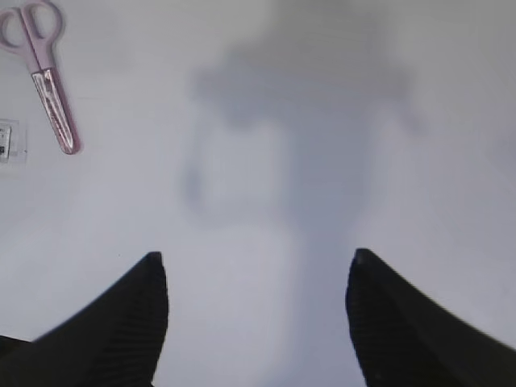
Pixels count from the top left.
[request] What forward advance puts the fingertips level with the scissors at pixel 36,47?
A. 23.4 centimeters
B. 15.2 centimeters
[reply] A. 23.4 centimeters
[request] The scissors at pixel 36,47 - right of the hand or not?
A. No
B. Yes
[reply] A. No
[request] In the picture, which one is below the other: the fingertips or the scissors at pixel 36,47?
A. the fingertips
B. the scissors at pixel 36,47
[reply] A. the fingertips
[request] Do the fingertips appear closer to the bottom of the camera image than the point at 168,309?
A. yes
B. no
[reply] B. no
